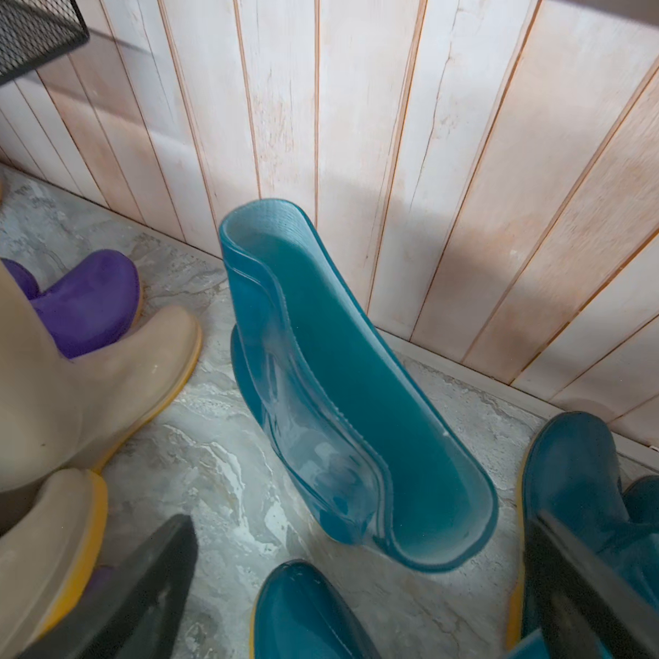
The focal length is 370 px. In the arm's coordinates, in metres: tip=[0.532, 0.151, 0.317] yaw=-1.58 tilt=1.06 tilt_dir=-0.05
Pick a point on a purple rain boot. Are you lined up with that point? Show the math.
Purple rain boot: pixel (89, 307)
Spot straight below the gripper: (340, 576)
Gap right in the picture ≈ -0.283 m
Gap up in the picture ≈ 0.223 m
Picture right, in the arm's axes = (cos(yaw), sin(yaw)) = (cos(-1.58), sin(-1.58)) = (-0.009, -1.000)
Picture up, in the arm's axes = (-sin(yaw), cos(yaw)) = (1.000, -0.009)
Move = gap right * picture right + gap up * picture up = -0.283 * (-0.009, -1.000) + 0.223 * (1.000, -0.009) = (0.226, 0.281) m
Goal = tip + move = (0.532, 0.151) + (0.226, 0.281) = (0.758, 0.432) m
Distance to move = sqrt(0.226^2 + 0.281^2) = 0.361 m
Lined up (within 0.02 m)? 0.361 >= 0.02, so no
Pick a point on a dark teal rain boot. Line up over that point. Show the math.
Dark teal rain boot: pixel (305, 625)
Spot straight below the gripper: (340, 576)
Gap right in the picture ≈ -0.026 m
Gap up in the picture ≈ -0.030 m
Picture right, in the arm's axes = (cos(yaw), sin(yaw)) = (cos(-1.58), sin(-1.58)) = (-0.009, -1.000)
Picture up, in the arm's axes = (-sin(yaw), cos(yaw)) = (1.000, -0.009)
Move = gap right * picture right + gap up * picture up = -0.026 * (-0.009, -1.000) + (-0.030) * (1.000, -0.009) = (-0.030, 0.026) m
Goal = tip + move = (0.532, 0.151) + (-0.030, 0.026) = (0.502, 0.177) m
Distance to move = sqrt((-0.030)^2 + 0.026^2) = 0.040 m
Lined up to begin with (within 0.02 m)? 0.040 >= 0.02, so no
